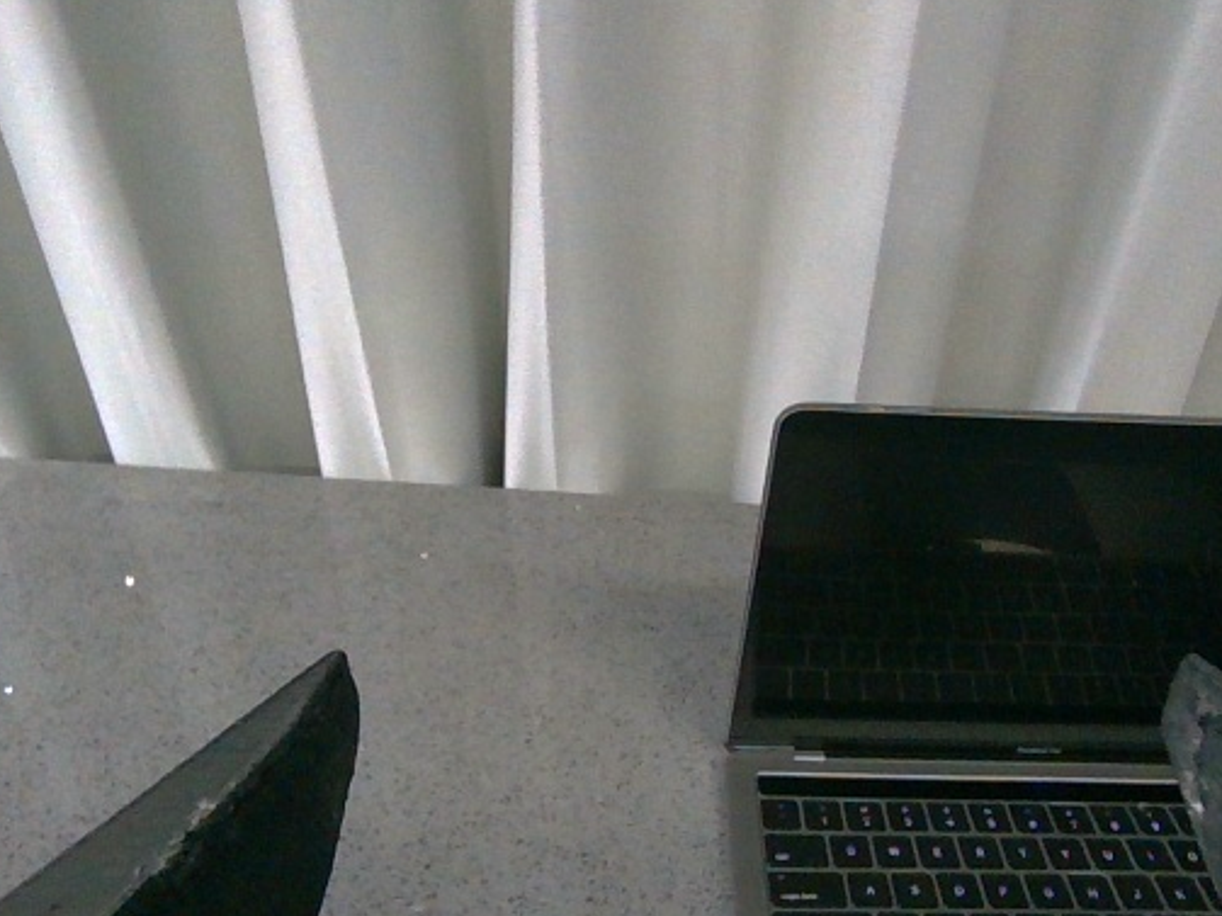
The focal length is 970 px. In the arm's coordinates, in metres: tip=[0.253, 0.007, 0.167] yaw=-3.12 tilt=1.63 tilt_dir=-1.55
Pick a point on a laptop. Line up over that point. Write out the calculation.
Laptop: at (1028, 715)
Going straight down, the gripper lands: below the picture
Gap right in the picture ≈ 0.162 m
Gap up in the picture ≈ 0.256 m
Picture right, in the arm's axes = (cos(yaw), sin(yaw)) = (cos(-3.12), sin(-3.12)) = (-1.000, -0.022)
Picture up, in the arm's axes = (-sin(yaw), cos(yaw)) = (0.022, -1.000)
Move = gap right × picture right + gap up × picture up = 0.162 × (-1.000, -0.022) + 0.256 × (0.022, -1.000) = (-0.156, -0.260) m
Target = tip + move = (0.253, 0.007) + (-0.156, -0.260) = (0.097, -0.253) m
Distance to move = √((-0.156)² + (-0.260)²) = 0.303 m
Already lined up (within 0.02 m)? 0.303 ≥ 0.02, so no
